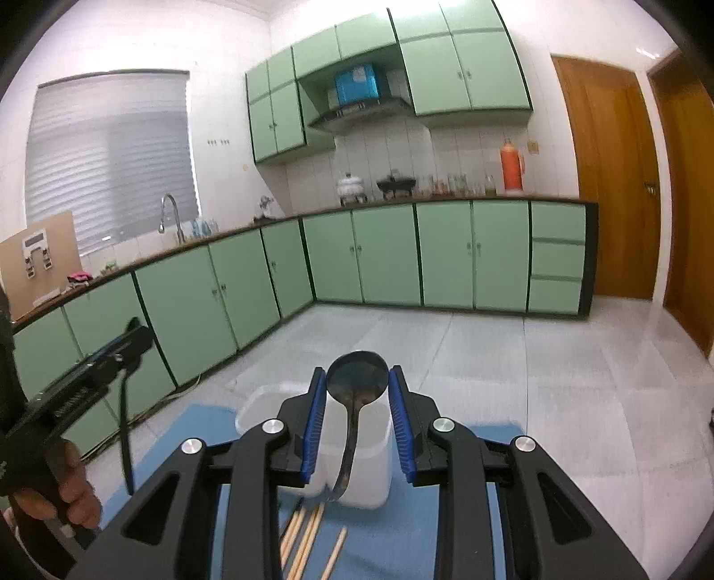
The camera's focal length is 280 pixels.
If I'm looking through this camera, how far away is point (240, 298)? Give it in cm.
The depth is 162.8 centimetres.
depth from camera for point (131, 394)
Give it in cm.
Maybe 99.0 centimetres.
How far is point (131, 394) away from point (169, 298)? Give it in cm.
The distance is about 56.3 centimetres.
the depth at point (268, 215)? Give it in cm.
Depth: 237.3 centimetres.
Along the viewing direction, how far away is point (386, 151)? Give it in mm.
2072 millimetres.
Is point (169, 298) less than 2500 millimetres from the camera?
Yes.
